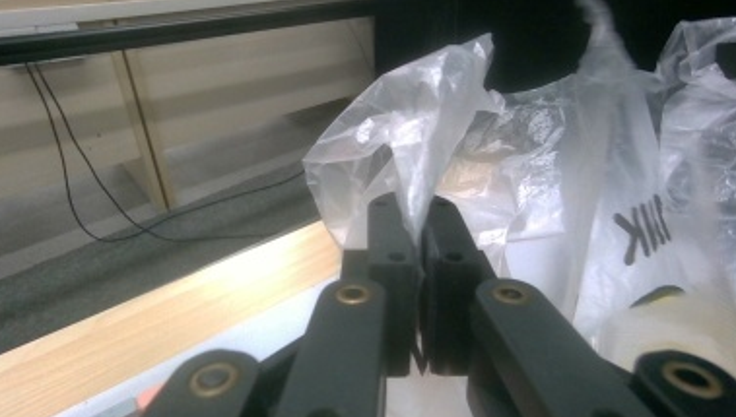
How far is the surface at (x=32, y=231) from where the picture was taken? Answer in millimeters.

1400 mm, roughly.

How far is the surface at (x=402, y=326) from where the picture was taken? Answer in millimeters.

81 mm, roughly.

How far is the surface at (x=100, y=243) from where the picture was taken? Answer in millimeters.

1386 mm, roughly.

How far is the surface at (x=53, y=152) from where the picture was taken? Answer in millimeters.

1173 mm, roughly.

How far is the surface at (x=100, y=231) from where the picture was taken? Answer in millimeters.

1424 mm, roughly.

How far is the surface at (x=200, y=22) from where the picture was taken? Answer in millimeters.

902 mm, roughly.

